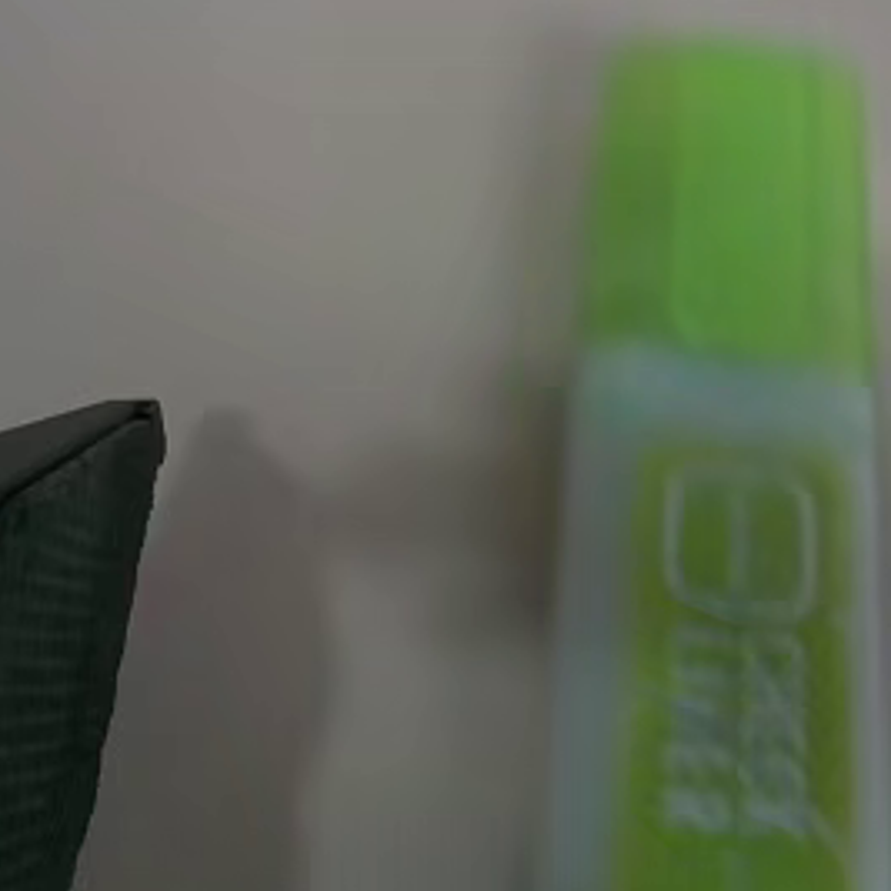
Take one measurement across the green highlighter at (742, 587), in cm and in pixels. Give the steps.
Actual span ≈ 2.4 cm
Edges: (558, 587), (875, 587)
Span in pixels = 875 - 558 = 317 px
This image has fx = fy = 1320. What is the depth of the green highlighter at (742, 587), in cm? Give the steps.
Distance from the camera = focal length · actual span / span in pixels = 1320 · 2.4 / 317 = 10.0 cm
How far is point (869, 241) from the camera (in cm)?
12.7
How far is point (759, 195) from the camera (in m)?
0.11
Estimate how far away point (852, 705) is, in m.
0.09
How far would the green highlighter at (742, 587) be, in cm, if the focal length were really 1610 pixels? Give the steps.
Distance from the camera = focal length · actual span / span in pixels = 1610 · 2.4 / 317 = 12.2 cm
